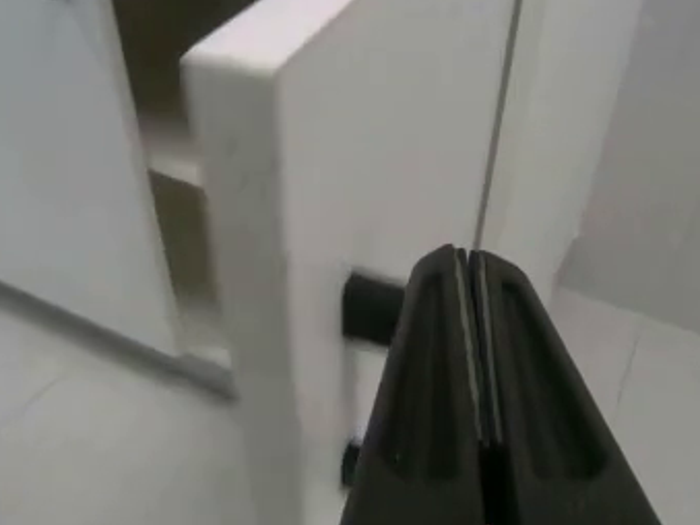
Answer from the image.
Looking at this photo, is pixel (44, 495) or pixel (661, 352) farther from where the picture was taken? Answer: Pixel (661, 352)
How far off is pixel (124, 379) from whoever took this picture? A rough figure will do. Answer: Around 110 centimetres
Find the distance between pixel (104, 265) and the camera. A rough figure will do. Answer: Around 87 centimetres
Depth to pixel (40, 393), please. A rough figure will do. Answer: Around 108 centimetres
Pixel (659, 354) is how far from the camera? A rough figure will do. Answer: Around 115 centimetres
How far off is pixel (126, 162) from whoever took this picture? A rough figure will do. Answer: Around 74 centimetres
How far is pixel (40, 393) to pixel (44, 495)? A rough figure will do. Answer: Around 19 centimetres
